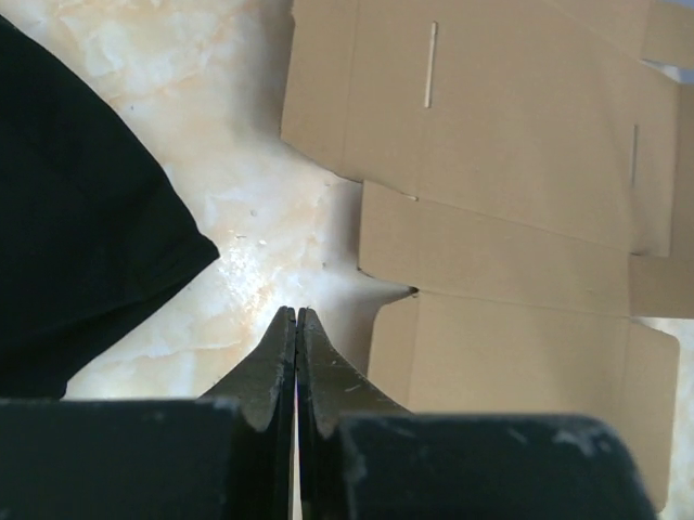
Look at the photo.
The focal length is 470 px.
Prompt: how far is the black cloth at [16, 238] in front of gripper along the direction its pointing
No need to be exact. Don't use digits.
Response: Four centimetres.

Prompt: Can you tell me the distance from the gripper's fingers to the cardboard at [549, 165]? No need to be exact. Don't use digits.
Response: Thirty-one centimetres.

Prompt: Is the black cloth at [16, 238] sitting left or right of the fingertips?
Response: Left.

